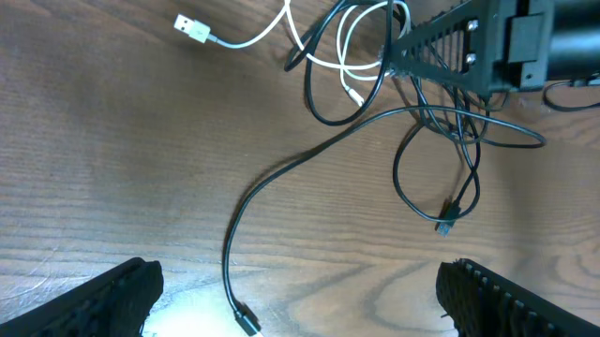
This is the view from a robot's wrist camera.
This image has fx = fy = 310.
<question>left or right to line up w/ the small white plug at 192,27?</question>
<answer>Left.</answer>
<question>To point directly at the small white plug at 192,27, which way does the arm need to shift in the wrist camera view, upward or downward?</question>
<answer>Up.</answer>
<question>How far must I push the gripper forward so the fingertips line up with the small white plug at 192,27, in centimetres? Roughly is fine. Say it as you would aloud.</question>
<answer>Twenty centimetres.</answer>
